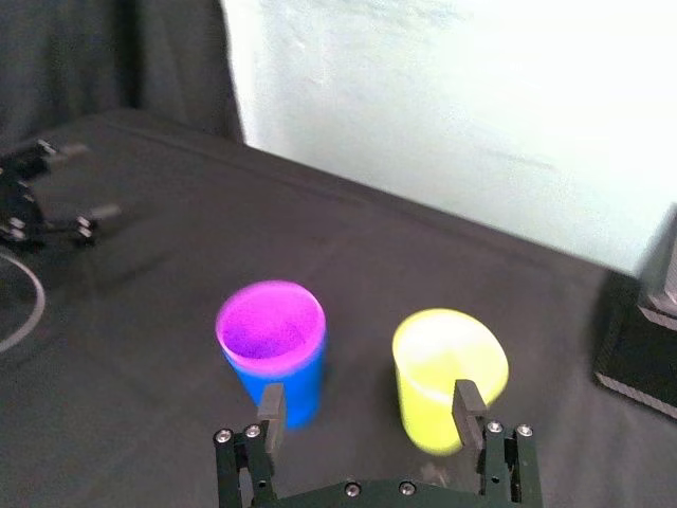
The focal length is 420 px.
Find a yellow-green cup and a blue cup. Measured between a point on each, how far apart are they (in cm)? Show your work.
Yellow-green cup: at (442, 346), depth: about 27.6 cm
Blue cup: at (271, 325), depth: about 29.3 cm
Difference across the image: about 11.7 cm
Depth difference = 29.3 - 27.6 = 1.7 cm
Distance = sqrt(difference across the image^2 + depth difference^2) = sqrt(11.7^2 + 1.7^2) = 11.8 cm
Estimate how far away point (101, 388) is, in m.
0.33
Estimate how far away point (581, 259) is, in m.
0.42
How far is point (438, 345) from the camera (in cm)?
27.6
